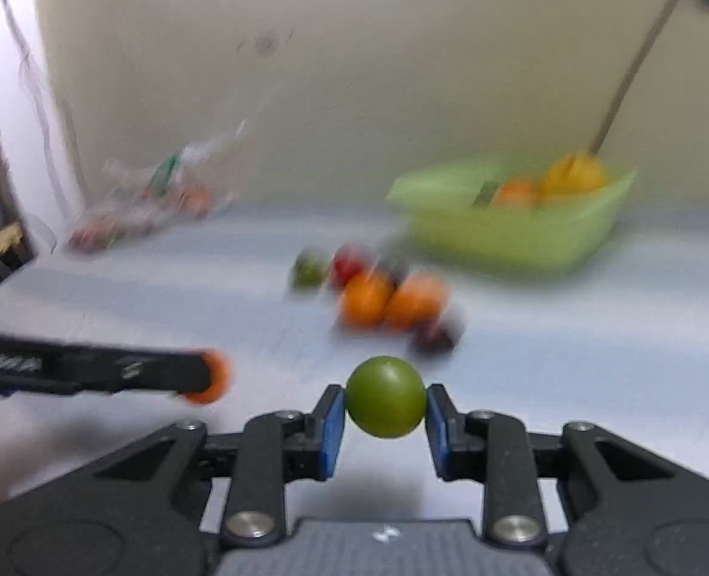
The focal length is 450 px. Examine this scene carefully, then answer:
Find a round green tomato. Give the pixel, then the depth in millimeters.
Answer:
(386, 397), 136 millimeters

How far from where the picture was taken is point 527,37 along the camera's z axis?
14.68 inches

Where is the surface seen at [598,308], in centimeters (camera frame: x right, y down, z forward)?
(14.8, 1.3, 24.7)

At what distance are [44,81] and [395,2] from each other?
75.7cm

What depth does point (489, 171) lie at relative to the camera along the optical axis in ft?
1.45

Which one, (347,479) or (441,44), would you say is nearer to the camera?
(347,479)

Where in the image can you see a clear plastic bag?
[151, 203]

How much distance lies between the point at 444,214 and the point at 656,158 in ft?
0.84

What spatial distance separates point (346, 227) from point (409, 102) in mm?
155

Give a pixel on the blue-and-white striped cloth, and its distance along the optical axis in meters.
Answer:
(666, 324), 0.216 meters

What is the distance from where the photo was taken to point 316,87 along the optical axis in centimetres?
50.4

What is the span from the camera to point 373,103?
1.586 feet

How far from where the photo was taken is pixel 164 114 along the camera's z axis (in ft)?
2.05

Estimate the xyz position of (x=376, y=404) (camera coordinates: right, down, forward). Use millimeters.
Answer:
(6, 36, 136)

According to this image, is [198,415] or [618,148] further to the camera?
[618,148]

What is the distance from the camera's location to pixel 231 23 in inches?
19.79

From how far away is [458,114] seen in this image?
44.8cm

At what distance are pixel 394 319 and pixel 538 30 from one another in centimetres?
32.8

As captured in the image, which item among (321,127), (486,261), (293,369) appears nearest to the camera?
(293,369)

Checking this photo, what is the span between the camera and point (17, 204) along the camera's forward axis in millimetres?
707
